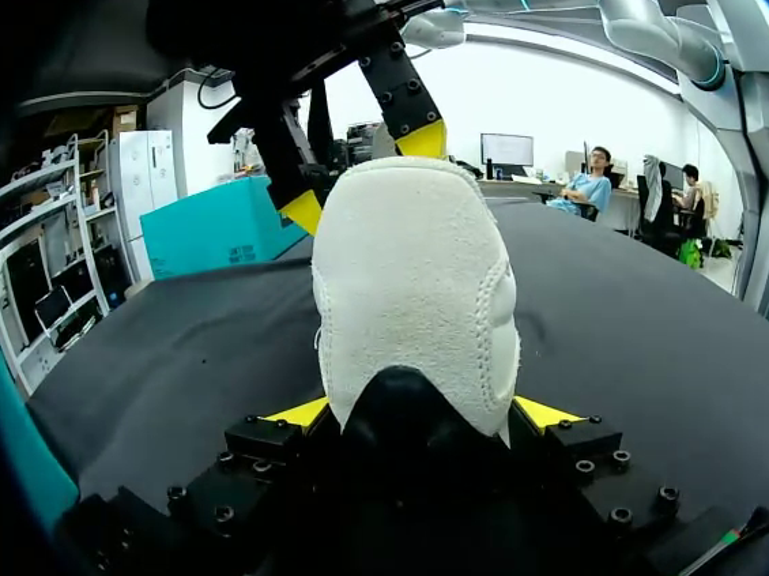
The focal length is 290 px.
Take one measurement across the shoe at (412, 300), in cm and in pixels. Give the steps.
True size ≈ 5.9 cm
Edge pixels: (315, 300), (515, 300)
Size in the image = 515 − 315 = 200 px
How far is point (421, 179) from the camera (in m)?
0.077
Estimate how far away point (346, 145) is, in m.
2.423
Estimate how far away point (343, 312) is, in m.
0.078
